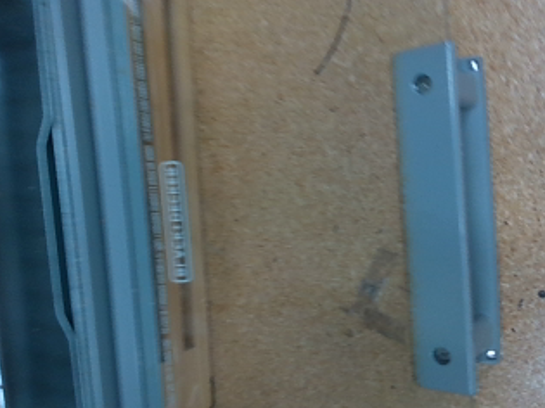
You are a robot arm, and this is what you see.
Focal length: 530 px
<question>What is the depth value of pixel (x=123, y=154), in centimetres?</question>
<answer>26.6 centimetres</answer>
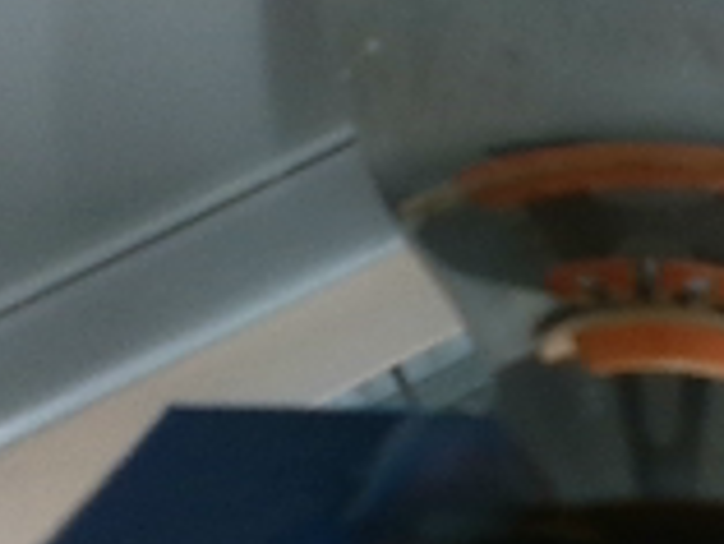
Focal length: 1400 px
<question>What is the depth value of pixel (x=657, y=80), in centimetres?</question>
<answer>9.0 centimetres</answer>
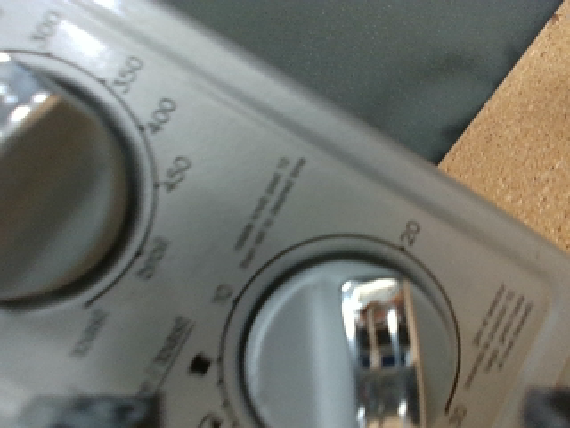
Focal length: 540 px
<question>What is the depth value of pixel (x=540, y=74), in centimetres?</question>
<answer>30.5 centimetres</answer>
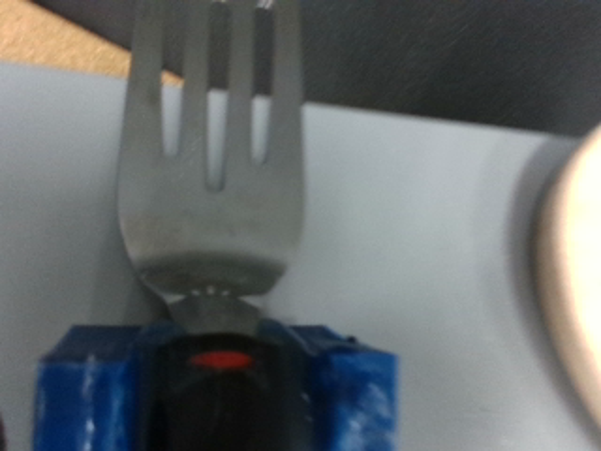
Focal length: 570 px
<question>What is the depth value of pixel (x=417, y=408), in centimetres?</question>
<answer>13.1 centimetres</answer>
